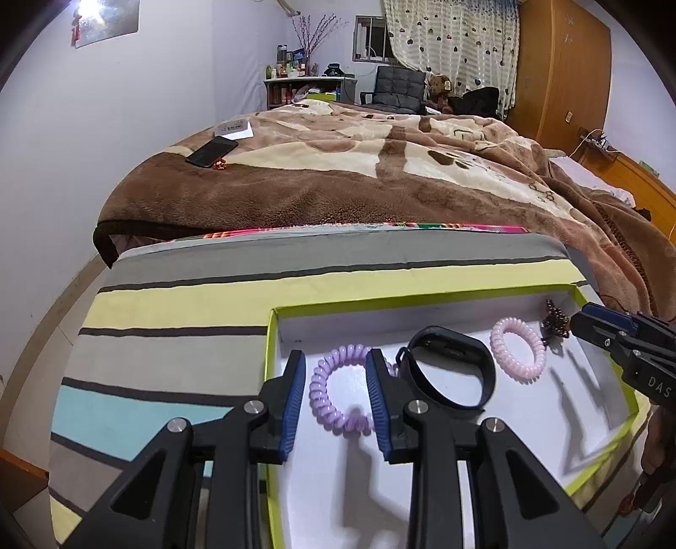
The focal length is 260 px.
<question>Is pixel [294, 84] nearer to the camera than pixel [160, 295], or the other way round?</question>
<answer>pixel [160, 295]</answer>
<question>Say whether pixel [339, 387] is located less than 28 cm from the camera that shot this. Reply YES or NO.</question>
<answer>YES</answer>
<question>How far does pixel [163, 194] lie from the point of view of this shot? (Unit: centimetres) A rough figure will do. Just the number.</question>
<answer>43</answer>
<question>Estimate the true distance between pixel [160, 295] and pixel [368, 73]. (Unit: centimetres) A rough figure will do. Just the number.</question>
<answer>261</answer>
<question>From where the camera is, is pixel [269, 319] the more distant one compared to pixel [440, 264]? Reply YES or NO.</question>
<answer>NO</answer>
